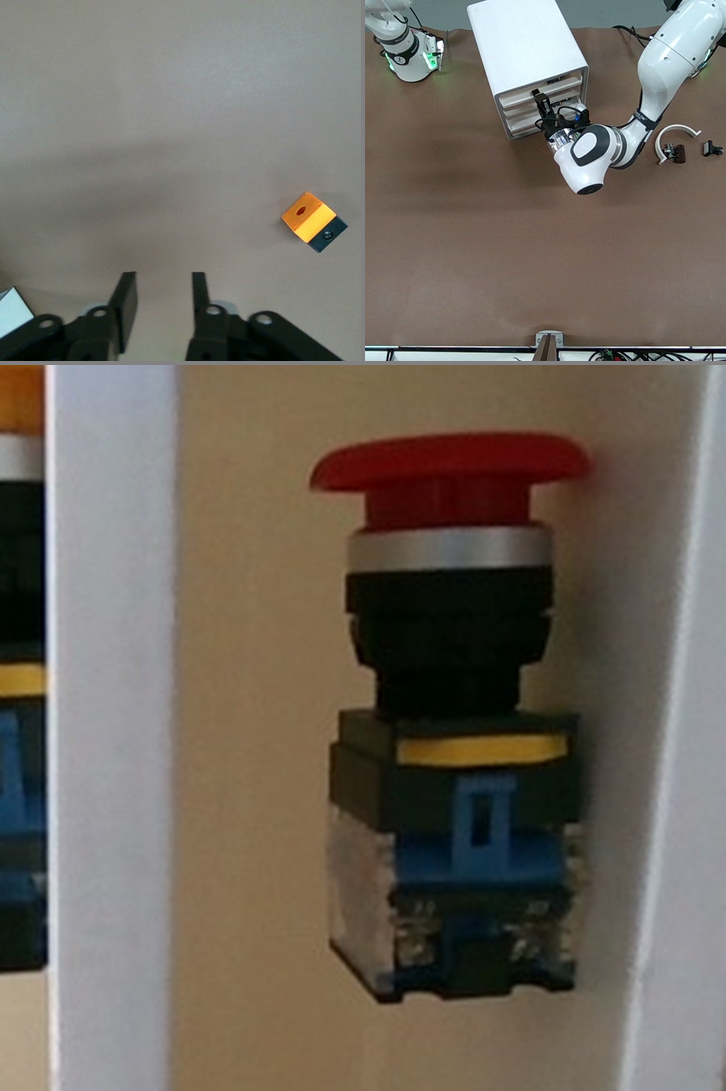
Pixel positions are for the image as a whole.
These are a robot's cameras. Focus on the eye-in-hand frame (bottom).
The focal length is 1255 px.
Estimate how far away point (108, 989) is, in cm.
12.2
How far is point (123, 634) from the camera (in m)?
0.11
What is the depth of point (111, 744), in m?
0.12
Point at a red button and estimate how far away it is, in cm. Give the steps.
Location: (450, 466)
Opposite edges: (450, 433), (453, 523)
Size in the image = sqrt((453 - 450)^2 + (523 - 433)^2) = 90 px
Actual size: about 1.1 cm
Depth = focal length * actual size / size in the image = 1255 * 1.1 / 90 = 15.3 cm
